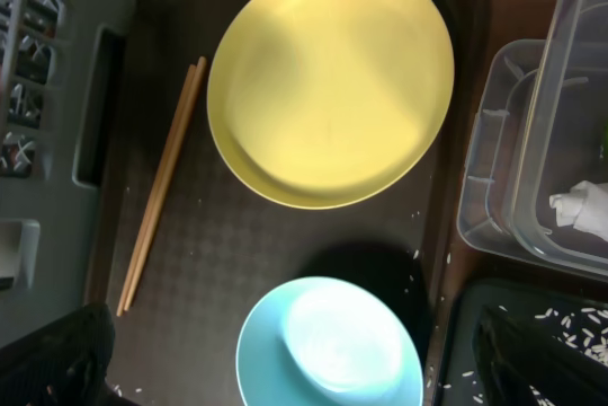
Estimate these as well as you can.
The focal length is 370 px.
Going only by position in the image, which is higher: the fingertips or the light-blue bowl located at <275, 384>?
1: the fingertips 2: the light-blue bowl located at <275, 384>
1
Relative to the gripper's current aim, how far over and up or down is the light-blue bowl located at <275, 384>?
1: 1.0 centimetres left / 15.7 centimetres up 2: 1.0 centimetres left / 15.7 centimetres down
2
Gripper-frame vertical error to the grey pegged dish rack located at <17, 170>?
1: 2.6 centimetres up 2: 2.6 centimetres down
2
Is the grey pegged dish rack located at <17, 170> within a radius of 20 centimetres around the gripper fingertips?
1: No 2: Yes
1
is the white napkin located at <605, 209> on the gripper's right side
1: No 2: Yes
2
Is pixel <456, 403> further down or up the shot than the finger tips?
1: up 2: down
2
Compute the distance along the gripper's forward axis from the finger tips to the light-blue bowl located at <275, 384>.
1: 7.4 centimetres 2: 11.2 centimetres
2
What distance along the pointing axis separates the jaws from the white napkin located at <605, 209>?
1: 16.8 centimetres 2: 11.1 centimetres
2
